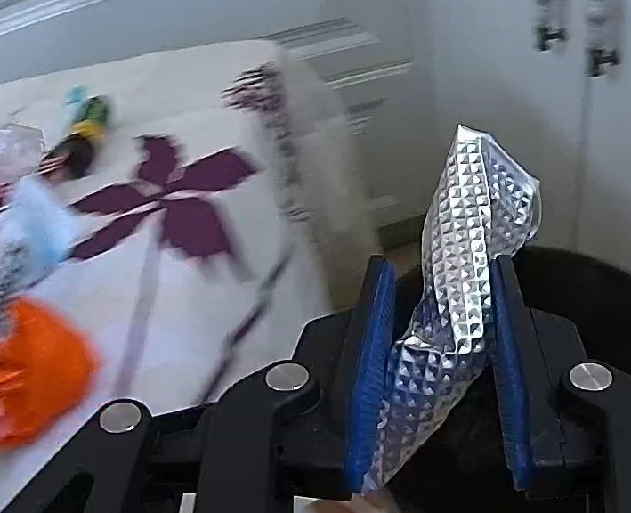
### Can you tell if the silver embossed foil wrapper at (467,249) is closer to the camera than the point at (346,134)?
yep

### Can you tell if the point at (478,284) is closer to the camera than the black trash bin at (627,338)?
yep

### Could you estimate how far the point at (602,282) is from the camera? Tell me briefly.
From where the picture was taken, the point at (602,282) is about 41.2 centimeters away.

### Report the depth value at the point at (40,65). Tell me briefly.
The depth of the point at (40,65) is 70.1 centimeters.

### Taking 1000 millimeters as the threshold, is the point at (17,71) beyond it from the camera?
nope

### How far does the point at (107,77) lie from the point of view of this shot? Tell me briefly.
The distance between the lens and the point at (107,77) is 45.2 centimeters.

